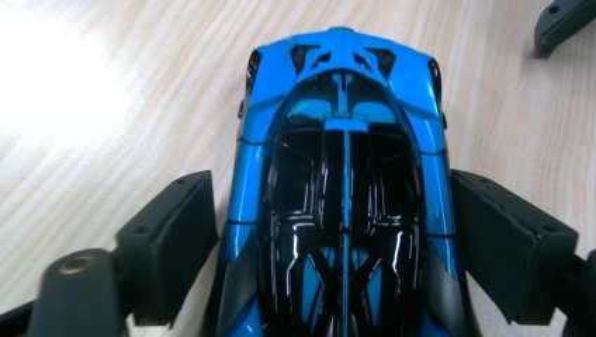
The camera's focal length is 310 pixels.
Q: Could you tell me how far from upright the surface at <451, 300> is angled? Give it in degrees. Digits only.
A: 82
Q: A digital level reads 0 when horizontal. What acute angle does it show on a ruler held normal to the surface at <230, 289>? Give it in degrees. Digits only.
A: 79
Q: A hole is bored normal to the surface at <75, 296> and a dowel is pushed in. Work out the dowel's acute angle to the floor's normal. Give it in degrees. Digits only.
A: 41
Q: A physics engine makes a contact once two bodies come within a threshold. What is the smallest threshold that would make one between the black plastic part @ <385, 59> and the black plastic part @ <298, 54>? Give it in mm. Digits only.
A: 18
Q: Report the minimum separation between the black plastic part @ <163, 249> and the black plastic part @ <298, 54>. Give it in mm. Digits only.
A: 43
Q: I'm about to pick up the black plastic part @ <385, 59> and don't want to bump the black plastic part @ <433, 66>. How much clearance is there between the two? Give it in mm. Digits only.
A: 11
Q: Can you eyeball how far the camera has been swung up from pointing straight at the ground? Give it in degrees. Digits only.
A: 26
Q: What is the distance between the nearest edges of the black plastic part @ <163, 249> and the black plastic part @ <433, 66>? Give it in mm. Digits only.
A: 77
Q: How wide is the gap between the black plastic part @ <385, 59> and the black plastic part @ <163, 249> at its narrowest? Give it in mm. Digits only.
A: 65
